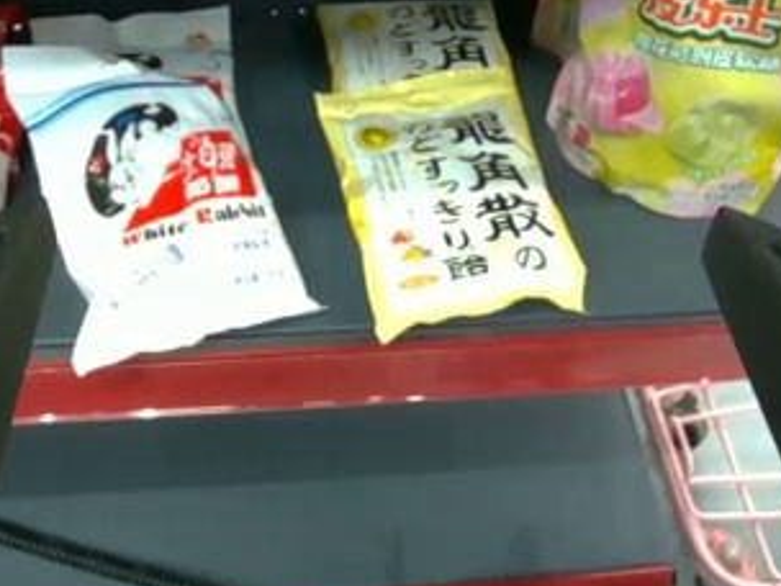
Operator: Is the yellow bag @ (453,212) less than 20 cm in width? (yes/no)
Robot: yes
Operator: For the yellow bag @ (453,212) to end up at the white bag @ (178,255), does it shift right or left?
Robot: left
